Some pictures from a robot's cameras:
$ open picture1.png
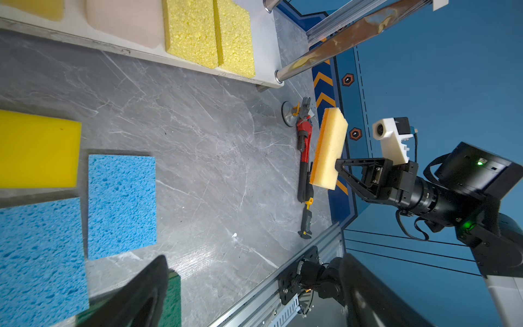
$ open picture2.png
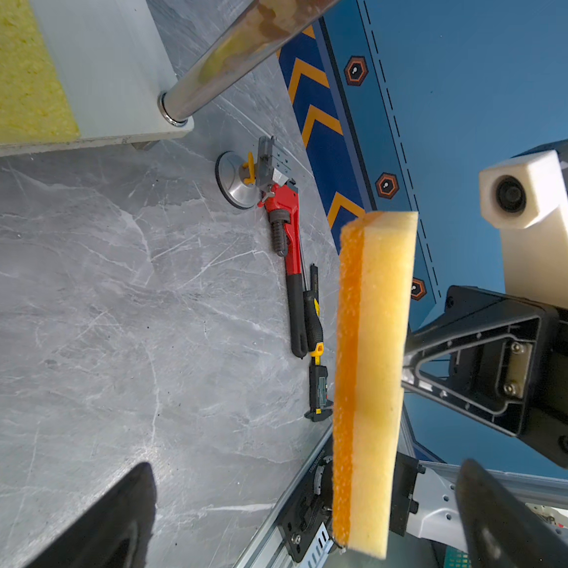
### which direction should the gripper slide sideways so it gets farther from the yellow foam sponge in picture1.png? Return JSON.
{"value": "right"}

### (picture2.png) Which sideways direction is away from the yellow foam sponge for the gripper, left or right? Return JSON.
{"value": "left"}

